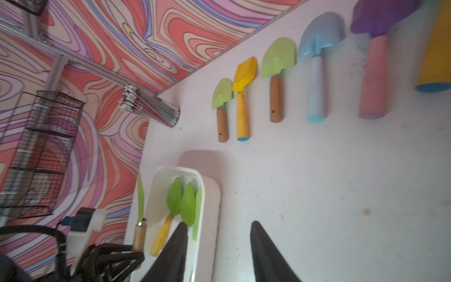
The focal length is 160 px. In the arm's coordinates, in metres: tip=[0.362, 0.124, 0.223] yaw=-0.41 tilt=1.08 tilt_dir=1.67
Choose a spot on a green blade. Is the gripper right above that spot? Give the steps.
Green blade: pixel (279, 58)
Going straight down, the gripper lands at: (311, 222)
Gap right in the picture: about 0.007 m, after correcting for the viewing angle (in raw pixels, the point is left of the landing spot)
Gap up in the picture: about 0.291 m
Picture right, in the arm's axes = (cos(yaw), sin(yaw)) = (cos(-0.41), sin(-0.41)) = (0.917, -0.399)
Picture up, in the arm's axes = (-sin(yaw), cos(yaw)) = (0.399, 0.917)
Move = gap right * picture right + gap up * picture up = 0.007 * (0.917, -0.399) + 0.291 * (0.399, 0.917) = (0.123, 0.264) m
New position = tip + move = (0.362, 0.124) + (0.123, 0.264) = (0.485, 0.388) m
Length of the move = sqrt(0.123^2 + 0.264^2) = 0.291 m
Lined up (within 0.02 m)? 0.291 >= 0.02, so no
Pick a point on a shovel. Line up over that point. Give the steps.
Shovel: pixel (323, 34)
Going straight down, the gripper lands at: (311, 222)
Gap right in the picture: about 0.084 m
Gap up in the picture: about 0.278 m
Picture right, in the arm's axes = (cos(yaw), sin(yaw)) = (cos(-0.41), sin(-0.41)) = (0.917, -0.399)
Picture up, in the arm's axes = (-sin(yaw), cos(yaw)) = (0.399, 0.917)
Move = gap right * picture right + gap up * picture up = 0.084 * (0.917, -0.399) + 0.278 * (0.399, 0.917) = (0.188, 0.221) m
New position = tip + move = (0.362, 0.124) + (0.188, 0.221) = (0.550, 0.345) m
Length of the move = sqrt(0.188^2 + 0.221^2) = 0.290 m
Lined up before the move (within 0.02 m)? 0.290 >= 0.02, so no
